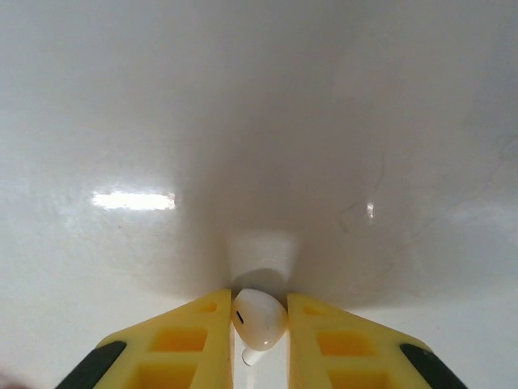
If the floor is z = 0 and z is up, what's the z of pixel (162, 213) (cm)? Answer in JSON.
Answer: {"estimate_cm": 0.0}
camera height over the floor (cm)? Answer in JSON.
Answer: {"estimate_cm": 6.4}
